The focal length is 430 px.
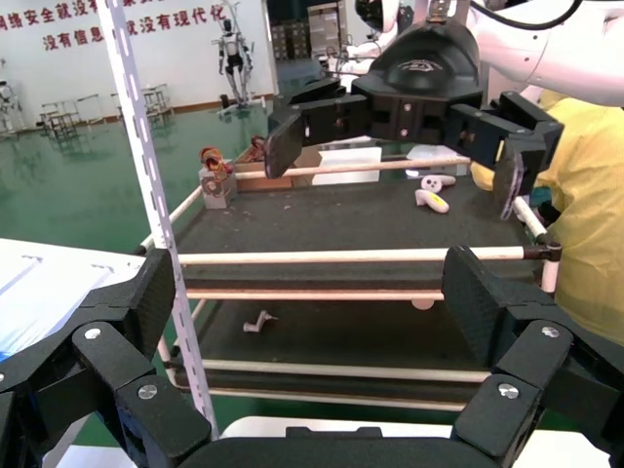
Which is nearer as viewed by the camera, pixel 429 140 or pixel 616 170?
pixel 429 140

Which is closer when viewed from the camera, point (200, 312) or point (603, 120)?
point (603, 120)

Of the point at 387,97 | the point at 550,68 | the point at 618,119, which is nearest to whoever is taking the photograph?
the point at 387,97

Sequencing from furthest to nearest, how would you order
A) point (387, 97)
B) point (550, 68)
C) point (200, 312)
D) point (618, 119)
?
1. point (200, 312)
2. point (618, 119)
3. point (550, 68)
4. point (387, 97)

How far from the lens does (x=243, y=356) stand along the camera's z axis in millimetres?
1305

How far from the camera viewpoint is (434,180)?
1466 mm

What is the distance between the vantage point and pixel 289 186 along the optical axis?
167.4 centimetres

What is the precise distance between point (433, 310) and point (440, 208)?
38.1 centimetres

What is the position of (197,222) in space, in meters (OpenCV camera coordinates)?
(-0.402, -0.039, 1.460)

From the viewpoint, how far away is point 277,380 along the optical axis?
128.1cm

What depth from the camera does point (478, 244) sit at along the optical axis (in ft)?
3.743

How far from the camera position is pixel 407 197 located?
147.3cm

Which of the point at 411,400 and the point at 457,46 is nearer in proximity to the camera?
the point at 457,46

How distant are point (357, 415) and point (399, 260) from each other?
58.1cm

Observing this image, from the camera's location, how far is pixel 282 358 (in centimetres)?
129.7

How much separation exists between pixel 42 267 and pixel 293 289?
0.592 metres

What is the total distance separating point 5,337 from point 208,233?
2.978ft

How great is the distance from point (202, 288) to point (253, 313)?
1.299 feet

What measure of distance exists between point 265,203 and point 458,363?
828 millimetres

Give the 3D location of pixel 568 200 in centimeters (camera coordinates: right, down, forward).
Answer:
(68.6, -9.0, 118.2)

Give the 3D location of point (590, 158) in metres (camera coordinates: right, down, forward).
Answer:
(0.679, -0.185, 1.083)

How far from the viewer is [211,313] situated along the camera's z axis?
4.879 ft

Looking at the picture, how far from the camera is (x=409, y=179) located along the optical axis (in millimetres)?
1619
